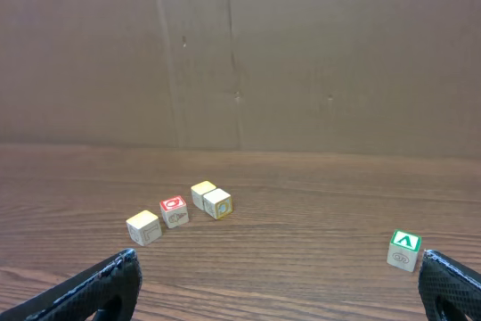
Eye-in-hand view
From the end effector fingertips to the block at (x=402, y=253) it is 0.279 m.
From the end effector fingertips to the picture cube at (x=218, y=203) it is 0.334 m.
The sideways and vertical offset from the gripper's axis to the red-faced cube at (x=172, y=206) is 0.151 m to the left and 0.157 m down.
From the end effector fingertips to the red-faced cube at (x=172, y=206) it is 0.346 m.
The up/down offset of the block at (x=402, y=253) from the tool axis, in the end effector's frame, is 0.161 m down.
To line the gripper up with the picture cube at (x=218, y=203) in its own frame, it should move 0.088 m to the left and 0.160 m down.
